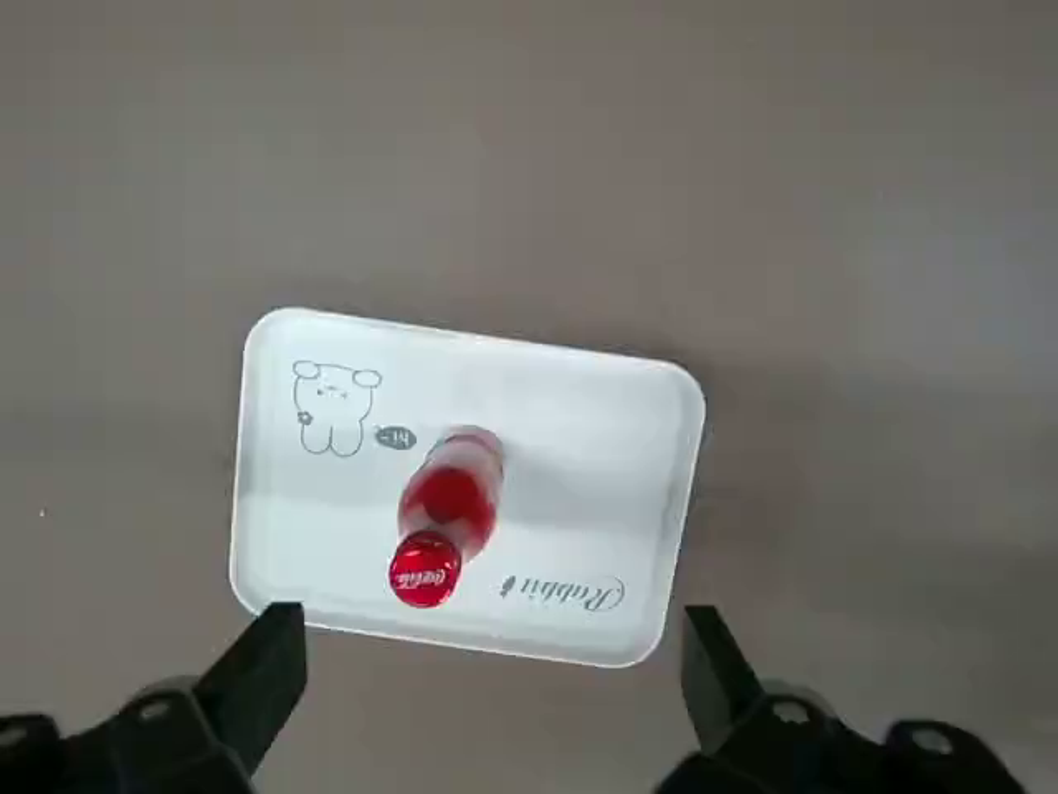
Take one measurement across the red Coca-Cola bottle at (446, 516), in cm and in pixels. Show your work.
Actual size ~ 5.0 cm
Opposite edges: (398, 509), (493, 524)
Apparent size = sqrt((493 - 398)**2 + (524 - 509)**2) = 96 px
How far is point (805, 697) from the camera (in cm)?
9.9
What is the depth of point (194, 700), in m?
0.101
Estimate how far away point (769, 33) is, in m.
0.399
